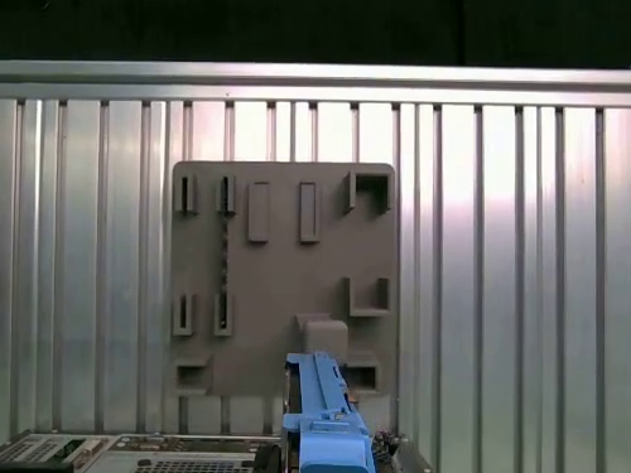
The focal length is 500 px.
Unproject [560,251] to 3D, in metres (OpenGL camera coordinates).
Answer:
(0.235, -0.015, -0.486)

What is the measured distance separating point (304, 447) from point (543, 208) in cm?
43.1

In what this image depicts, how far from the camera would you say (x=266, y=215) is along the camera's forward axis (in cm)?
45.5

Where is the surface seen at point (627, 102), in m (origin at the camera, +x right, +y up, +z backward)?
(0.302, 0.129, -0.499)

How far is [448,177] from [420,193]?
31 millimetres

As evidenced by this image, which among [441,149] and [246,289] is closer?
[246,289]

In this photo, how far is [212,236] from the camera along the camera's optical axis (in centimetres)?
45.6

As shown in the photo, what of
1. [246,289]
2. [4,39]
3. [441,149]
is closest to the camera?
[246,289]

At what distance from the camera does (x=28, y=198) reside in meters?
0.456

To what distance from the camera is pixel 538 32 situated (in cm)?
134.7

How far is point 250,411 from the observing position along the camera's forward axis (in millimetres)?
457

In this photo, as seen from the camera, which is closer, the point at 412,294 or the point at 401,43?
the point at 412,294

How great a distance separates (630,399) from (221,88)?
1.607ft

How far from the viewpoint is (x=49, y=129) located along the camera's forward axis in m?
0.461

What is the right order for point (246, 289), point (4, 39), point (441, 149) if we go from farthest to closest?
point (4, 39) → point (441, 149) → point (246, 289)

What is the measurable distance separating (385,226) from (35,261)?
32.8 centimetres

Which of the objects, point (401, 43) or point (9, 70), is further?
point (401, 43)

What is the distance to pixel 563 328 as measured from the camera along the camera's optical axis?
481 millimetres

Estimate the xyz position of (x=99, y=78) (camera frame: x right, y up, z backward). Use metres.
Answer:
(-0.206, 0.150, -0.471)

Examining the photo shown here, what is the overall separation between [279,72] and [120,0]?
1037mm

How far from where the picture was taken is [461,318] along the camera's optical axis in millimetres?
476

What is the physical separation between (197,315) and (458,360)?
24.8 cm

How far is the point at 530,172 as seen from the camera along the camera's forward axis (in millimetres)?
489
